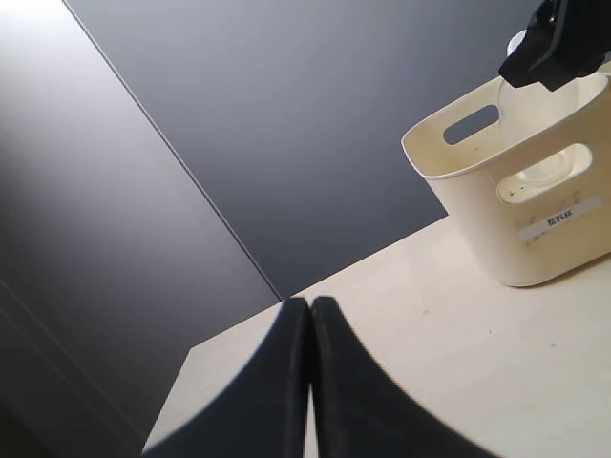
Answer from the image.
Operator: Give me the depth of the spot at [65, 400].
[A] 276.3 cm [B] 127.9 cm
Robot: B
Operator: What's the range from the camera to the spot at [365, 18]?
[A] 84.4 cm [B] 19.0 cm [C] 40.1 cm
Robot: A
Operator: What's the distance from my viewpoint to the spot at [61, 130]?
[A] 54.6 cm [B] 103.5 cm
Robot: B
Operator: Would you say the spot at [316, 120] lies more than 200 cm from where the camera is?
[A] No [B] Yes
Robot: A
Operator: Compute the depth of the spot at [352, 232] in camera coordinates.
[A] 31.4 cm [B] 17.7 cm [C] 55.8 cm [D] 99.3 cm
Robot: D
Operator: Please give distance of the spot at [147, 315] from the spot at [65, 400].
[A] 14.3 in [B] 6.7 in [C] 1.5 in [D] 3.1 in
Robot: A
